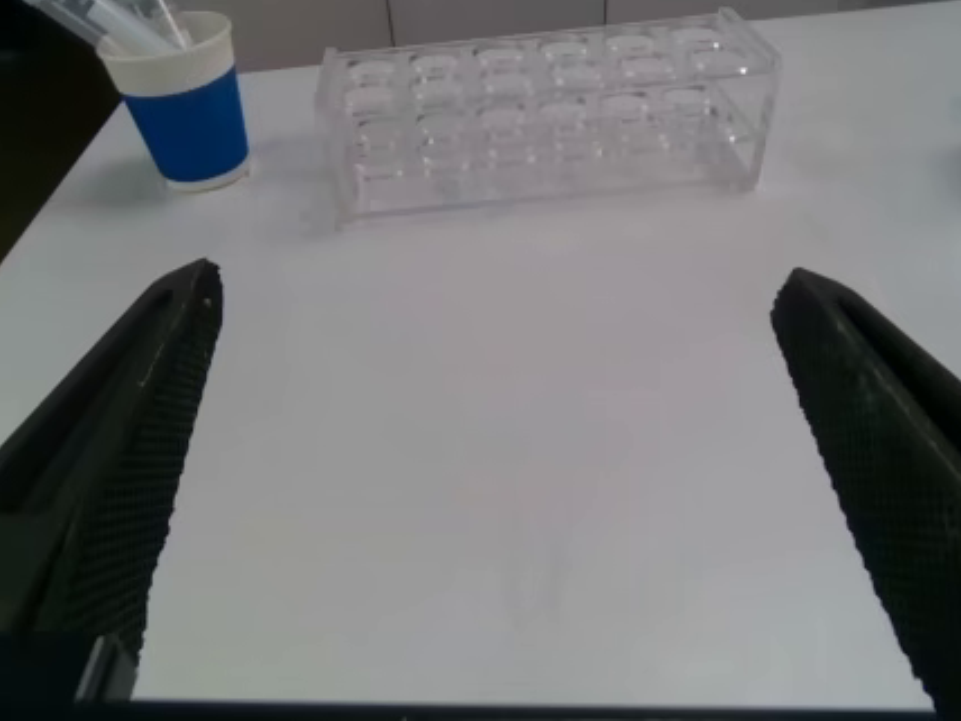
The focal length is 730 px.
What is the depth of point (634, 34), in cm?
41.1
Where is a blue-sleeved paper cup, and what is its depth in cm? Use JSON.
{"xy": [180, 84], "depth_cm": 41.4}
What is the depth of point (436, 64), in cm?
41.1
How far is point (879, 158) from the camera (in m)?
0.418
